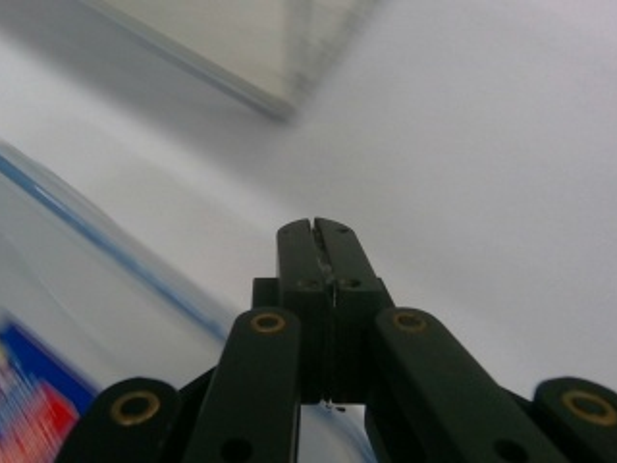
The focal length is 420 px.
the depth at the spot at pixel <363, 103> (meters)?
0.239 m, roughly.
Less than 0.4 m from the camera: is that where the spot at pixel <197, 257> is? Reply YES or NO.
YES
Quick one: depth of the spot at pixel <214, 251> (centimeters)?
Maybe 20.9 cm.
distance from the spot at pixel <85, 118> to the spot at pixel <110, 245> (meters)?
Looks like 0.077 m.
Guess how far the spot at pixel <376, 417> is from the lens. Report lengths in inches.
Looks like 2.9 in.
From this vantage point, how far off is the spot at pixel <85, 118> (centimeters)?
The spot at pixel <85, 118> sits about 22.5 cm away.
